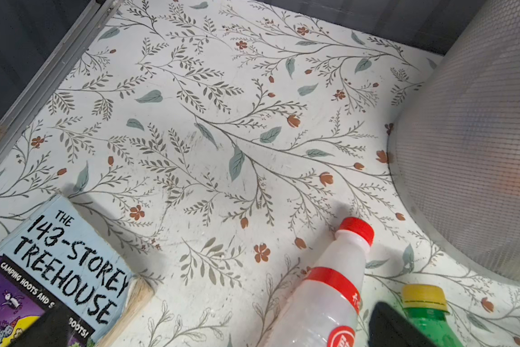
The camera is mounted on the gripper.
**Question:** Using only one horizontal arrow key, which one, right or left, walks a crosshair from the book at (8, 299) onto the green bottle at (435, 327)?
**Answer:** right

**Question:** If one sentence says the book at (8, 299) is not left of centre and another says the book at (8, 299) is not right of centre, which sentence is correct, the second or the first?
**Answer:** the second

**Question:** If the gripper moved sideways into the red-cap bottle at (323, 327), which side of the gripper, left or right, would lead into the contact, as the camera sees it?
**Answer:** right

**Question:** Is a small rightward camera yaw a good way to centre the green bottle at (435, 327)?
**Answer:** yes

